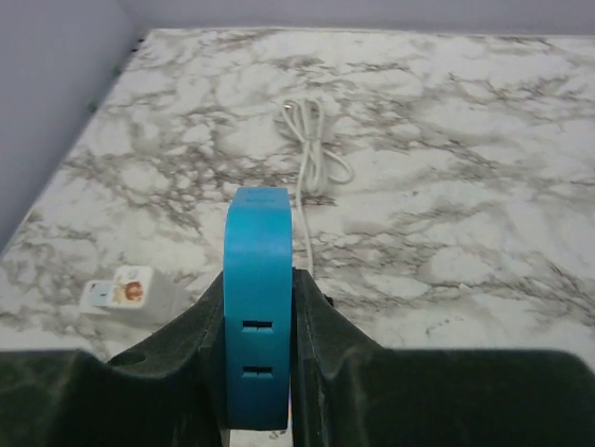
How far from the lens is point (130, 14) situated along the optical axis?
2.958 ft

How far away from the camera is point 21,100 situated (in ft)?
2.43

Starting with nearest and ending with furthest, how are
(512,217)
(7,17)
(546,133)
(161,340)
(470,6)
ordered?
(161,340) < (512,217) < (546,133) < (470,6) < (7,17)

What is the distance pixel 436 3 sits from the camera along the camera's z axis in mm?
629

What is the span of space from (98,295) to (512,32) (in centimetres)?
69.6

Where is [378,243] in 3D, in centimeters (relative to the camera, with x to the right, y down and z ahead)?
(10.1, 2.5, 52.7)

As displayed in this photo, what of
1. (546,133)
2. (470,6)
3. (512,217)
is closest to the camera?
(512,217)

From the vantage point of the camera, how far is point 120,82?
841 millimetres

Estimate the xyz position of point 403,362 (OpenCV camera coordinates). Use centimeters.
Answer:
(0.9, 1.2, 3.5)

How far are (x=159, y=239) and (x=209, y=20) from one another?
48.8 centimetres

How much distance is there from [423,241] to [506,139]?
0.18 metres

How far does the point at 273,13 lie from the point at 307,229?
1.475 ft

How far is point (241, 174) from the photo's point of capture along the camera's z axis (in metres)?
0.64

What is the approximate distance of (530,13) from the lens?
591 millimetres

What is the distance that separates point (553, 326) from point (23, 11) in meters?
0.93

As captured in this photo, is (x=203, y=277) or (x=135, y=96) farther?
(x=135, y=96)

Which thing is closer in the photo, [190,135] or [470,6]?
[470,6]

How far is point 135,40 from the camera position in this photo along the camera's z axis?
933 millimetres

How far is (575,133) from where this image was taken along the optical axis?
20.42 inches

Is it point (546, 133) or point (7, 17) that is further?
point (7, 17)

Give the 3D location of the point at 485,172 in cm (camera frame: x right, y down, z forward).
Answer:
(23.7, -6.4, 52.9)

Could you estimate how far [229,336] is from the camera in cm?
9.9

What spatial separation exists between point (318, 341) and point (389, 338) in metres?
0.42
